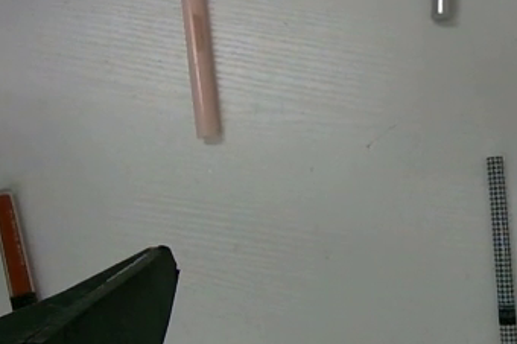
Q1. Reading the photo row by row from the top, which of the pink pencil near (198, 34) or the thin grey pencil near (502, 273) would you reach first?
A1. the pink pencil

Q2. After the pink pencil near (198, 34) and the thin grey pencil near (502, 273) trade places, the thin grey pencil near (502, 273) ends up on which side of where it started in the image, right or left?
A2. left

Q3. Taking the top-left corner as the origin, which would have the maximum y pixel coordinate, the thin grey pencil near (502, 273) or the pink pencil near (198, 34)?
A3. the thin grey pencil

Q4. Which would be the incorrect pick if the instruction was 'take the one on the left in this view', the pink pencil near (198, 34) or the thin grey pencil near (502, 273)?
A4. the thin grey pencil

